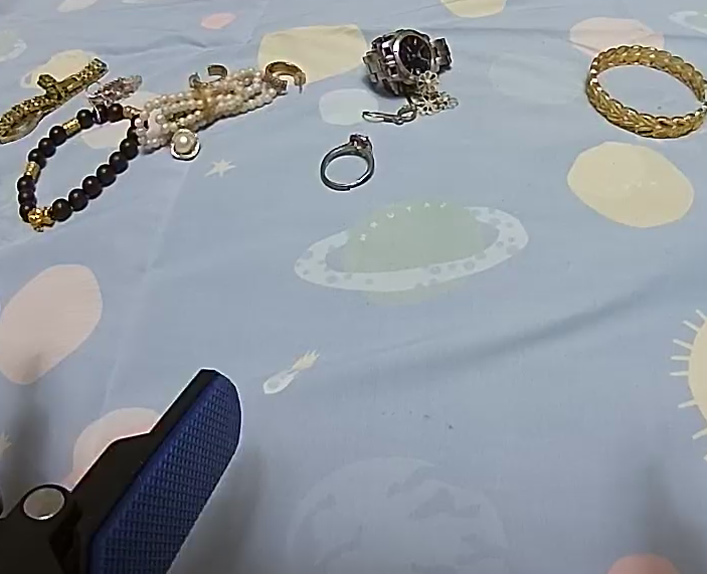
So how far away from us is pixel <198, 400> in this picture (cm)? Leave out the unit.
11

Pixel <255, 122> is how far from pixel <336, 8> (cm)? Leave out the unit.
10

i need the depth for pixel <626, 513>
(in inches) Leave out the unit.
6

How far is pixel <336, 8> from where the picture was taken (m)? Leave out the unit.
0.30

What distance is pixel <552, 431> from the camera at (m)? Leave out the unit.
0.16

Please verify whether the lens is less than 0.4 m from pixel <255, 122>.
yep

